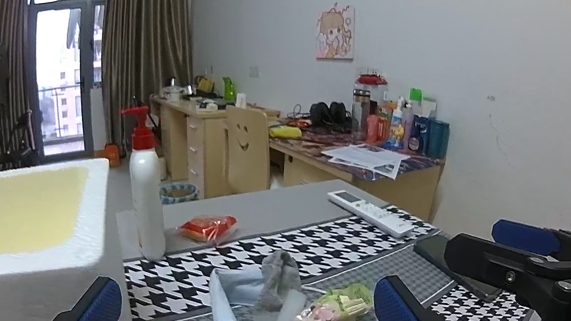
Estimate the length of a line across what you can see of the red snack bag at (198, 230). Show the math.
Physical size ≈ 8.4 cm
Endpoints: (177, 230), (234, 230)
Apparent size = 234 − 177 = 57 px
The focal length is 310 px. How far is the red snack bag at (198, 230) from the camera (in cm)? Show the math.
Distance from the camera = focal length × physical size ÷ apparent size = 310 × 8.4 ÷ 57 = 45.7 cm
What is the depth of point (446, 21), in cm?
88.3
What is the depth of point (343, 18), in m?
1.37
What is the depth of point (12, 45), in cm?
247.0
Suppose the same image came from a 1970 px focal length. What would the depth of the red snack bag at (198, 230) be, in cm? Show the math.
Distance from the camera = focal length × physical size ÷ apparent size = 1970 × 8.4 ÷ 57 = 290.3 cm
